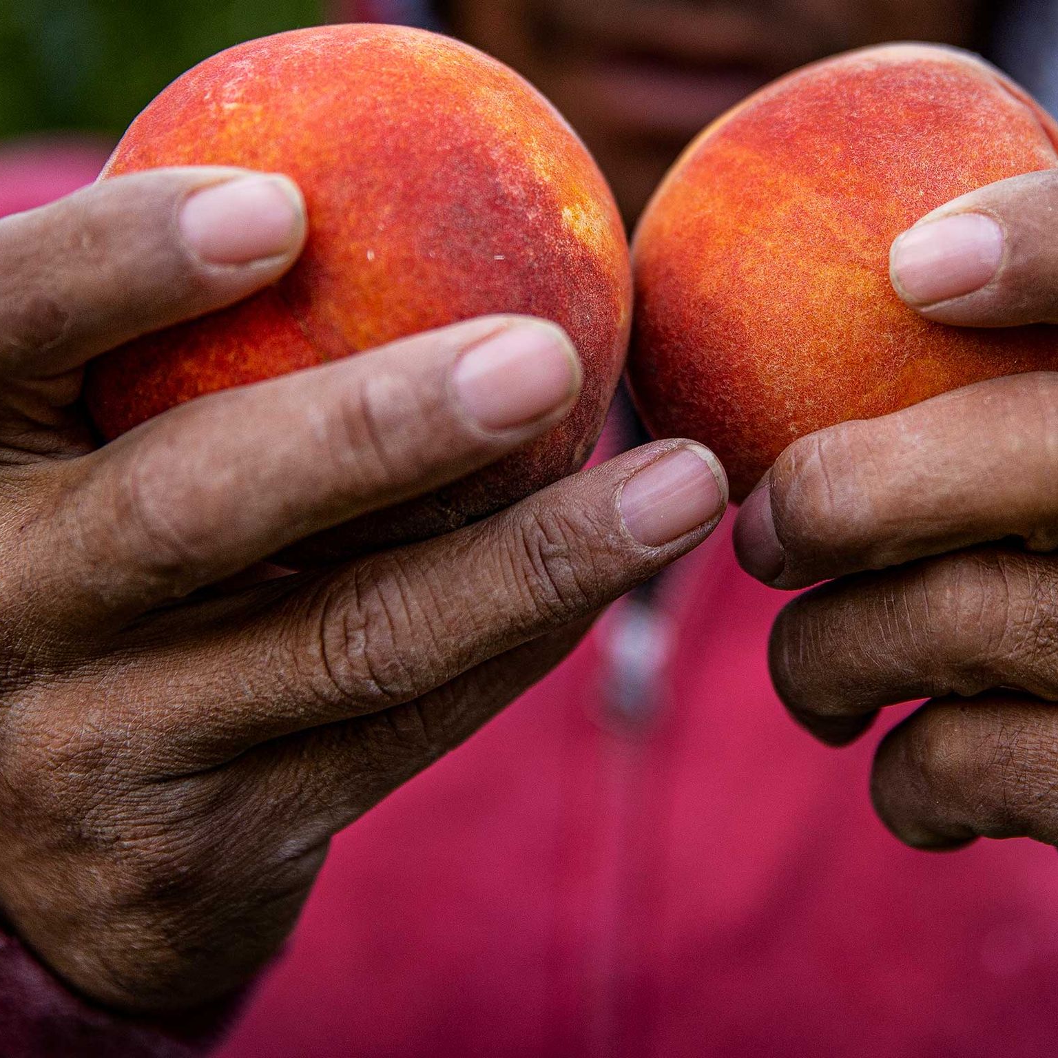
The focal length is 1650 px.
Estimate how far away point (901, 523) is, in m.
0.233
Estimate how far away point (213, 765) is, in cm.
24.5
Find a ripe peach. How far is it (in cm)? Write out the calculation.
Position in the image: (388, 231)
Endpoints: (129, 132), (629, 323)
Apparent span = √((629 − 129)² + (323 − 132)²) = 535 px
Physical span ≈ 7.5 cm
Distance = focal length × physical span / apparent span = 1650 × 7.5 / 535 = 23.1 cm
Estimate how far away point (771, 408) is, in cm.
24.8
